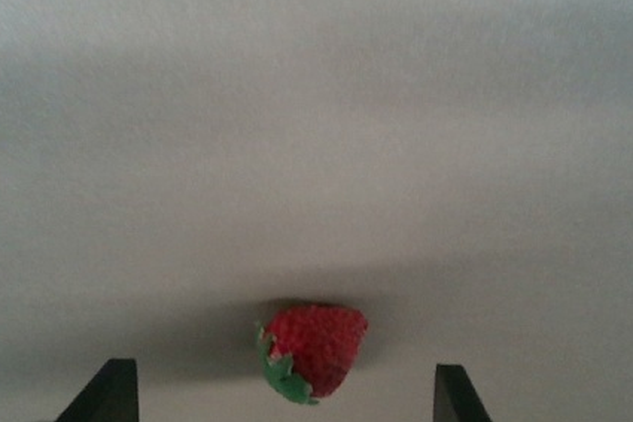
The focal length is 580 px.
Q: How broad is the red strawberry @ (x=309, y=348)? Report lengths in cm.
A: 3.1 centimetres.
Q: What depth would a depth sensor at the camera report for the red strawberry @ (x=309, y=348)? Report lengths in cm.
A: 17.6 centimetres.
